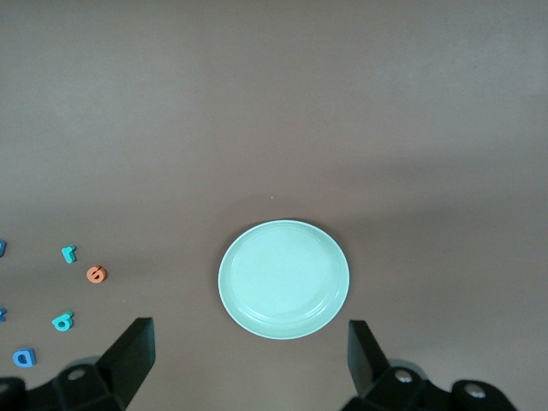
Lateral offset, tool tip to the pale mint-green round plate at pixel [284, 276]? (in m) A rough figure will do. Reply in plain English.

The side-to-side move that centers the gripper on the pale mint-green round plate at pixel [284, 276] is 0.03m to the right.

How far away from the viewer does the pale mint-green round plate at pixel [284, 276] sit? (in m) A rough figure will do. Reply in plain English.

The image puts the pale mint-green round plate at pixel [284, 276] at a depth of 0.52m.

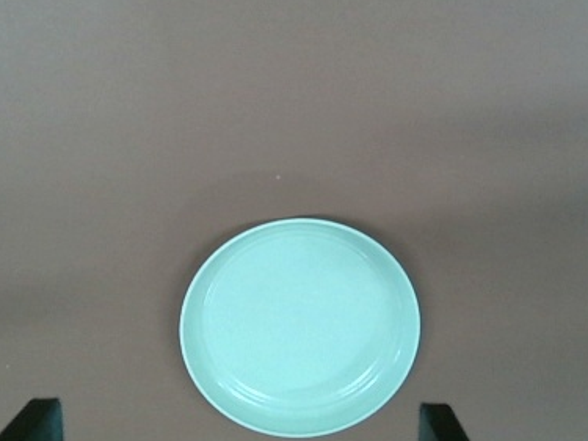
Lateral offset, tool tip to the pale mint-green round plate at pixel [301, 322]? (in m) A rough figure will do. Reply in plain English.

The side-to-side move that centers the gripper on the pale mint-green round plate at pixel [301, 322] is 0.03m to the right.

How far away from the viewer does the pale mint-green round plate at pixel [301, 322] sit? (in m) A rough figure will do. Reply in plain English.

The image puts the pale mint-green round plate at pixel [301, 322] at a depth of 0.52m.

